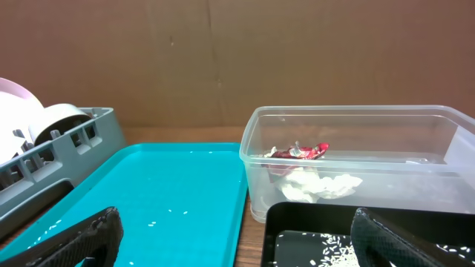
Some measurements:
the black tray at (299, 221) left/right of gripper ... right
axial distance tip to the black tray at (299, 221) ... 0.164 meters
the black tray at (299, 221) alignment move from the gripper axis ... 0.082 meters to the right, 0.162 meters down
